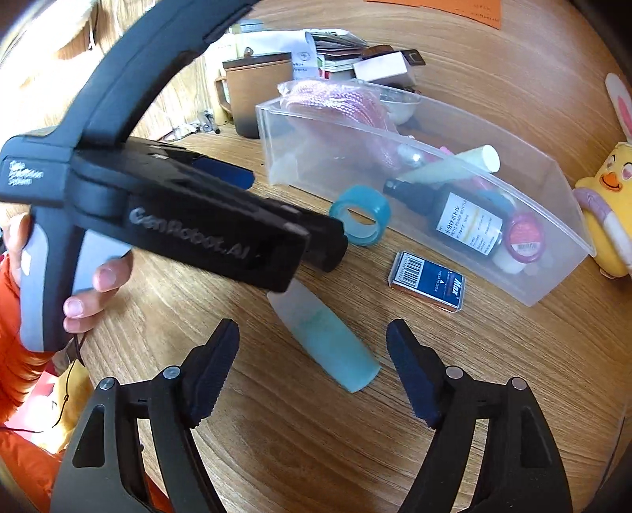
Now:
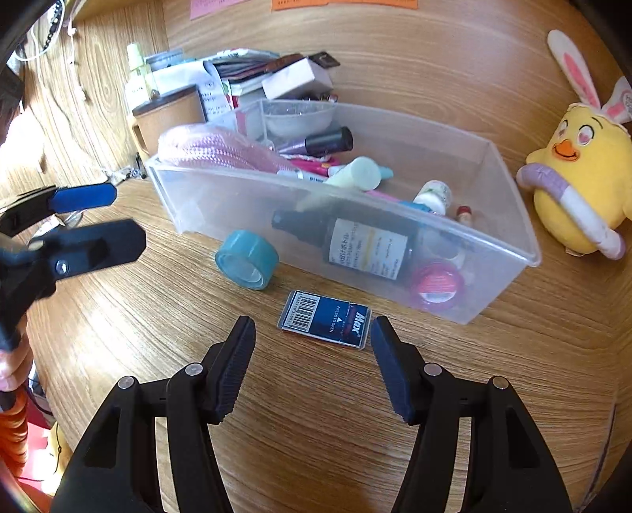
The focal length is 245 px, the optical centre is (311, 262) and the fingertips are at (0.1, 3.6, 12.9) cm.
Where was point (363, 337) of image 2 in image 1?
[461, 300]
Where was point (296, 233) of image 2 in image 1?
[405, 201]
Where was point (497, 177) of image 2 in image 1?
[561, 191]
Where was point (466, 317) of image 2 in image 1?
[530, 301]
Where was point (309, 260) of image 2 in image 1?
[411, 228]
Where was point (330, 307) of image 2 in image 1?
[433, 270]
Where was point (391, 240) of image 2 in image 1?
[491, 219]
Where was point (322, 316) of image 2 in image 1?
[427, 276]
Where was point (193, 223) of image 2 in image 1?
[288, 176]
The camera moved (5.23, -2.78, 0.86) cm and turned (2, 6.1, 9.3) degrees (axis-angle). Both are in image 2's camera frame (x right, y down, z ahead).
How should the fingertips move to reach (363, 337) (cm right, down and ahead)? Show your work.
In image 1: (461, 300)
Lens distortion: too large to triangulate
Depth ~ 13.0 cm
Right of the camera ~ 2.9 cm
Down from the camera ~ 4.2 cm
Offset = (right, down, depth) - fingertips = (2.9, 4.2, 13.0) - (0.1, 3.6, 12.9) = (2.8, 0.6, 0.1) cm
Between the fingers? maybe
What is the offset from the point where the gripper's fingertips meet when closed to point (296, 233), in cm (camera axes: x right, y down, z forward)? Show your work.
In image 1: (405, 201)
Lens distortion: too large to triangulate
Depth ~ 14.1 cm
Right of the camera = (x - centre x) * depth / focal length = (296 - 311) * 14.1 / 245 = -0.9 cm
Down from the camera = (y - centre y) * depth / focal length = (233 - 262) * 14.1 / 245 = -1.7 cm
Offset = (right, down, depth) - fingertips = (-0.9, -1.7, 14.1) - (0.1, 3.6, 12.9) = (-1.0, -5.3, 1.2) cm
Between the fingers? no
